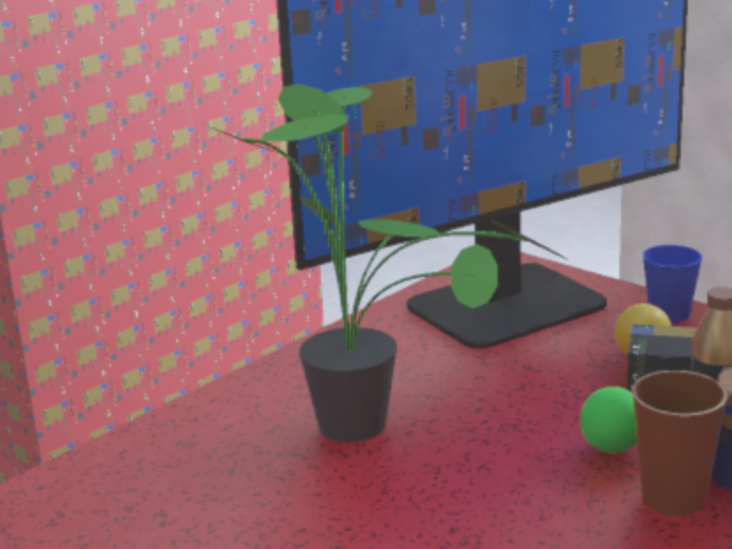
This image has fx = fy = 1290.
Input: The cup at (678, 438) is how far from the surface at (508, 306)? (Unit: m) Roughly is fine. Reply in plain English.
Output: About 0.5 m.
Input: Tell me the distance between the camera and the cup at (678, 438). (Unit: m) Roughly is fine. Reply in plain English.
Output: I'd say 1.1 m.
Input: Guess how far the monitor at (487, 83) is from the lens. (Unit: m) Roughly is fine. Reply in plain English.
Output: The depth is 1.5 m.
Input: Let me know whether the surface at (674, 248) is farther from the camera than 0.98 m.
Output: Yes.
Input: The surface at (71, 89) is how far from the camera? (Unit: m) Roughly is fine. Reply in plain English.
Output: The surface at (71, 89) sits about 2.3 m away.
